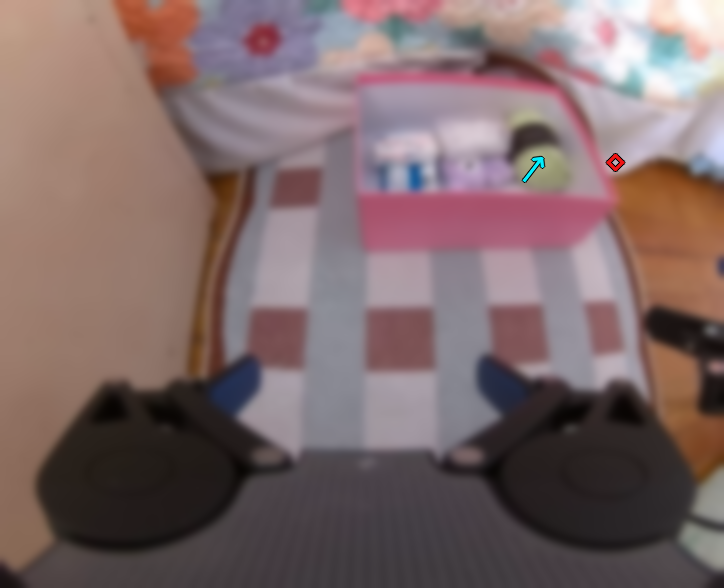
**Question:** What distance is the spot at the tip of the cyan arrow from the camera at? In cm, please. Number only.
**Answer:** 36.5

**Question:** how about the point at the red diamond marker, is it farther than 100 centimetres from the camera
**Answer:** No.

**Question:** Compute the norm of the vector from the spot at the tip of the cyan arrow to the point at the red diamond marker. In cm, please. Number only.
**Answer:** 20.8

